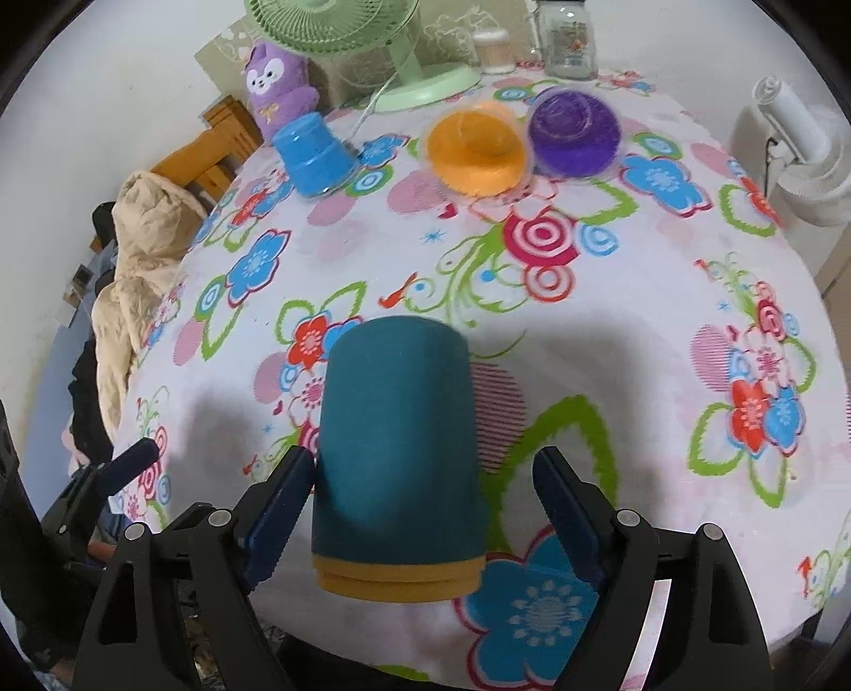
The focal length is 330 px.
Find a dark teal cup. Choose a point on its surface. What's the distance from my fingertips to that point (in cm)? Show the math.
Where the fingertips would meet: pixel (425, 454), depth ≈ 12.9 cm
Dark teal cup: pixel (397, 452), depth ≈ 10.3 cm
Forward = object depth - fingertip depth = 10.3 - 12.9 = -2.6 cm
Right of the fingertips ≈ -0.9 cm
Down from the fingertips ≈ -0.8 cm
Straight-line distance = √(forward² + right² + down²) = √((-2.6)² + (-0.9)² + (-0.8)²) = 2.9 cm
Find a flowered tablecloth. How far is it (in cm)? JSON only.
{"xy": [612, 346], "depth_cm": 14.6}
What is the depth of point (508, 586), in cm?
11.7
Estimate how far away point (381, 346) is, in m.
0.124
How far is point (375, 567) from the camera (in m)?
0.086
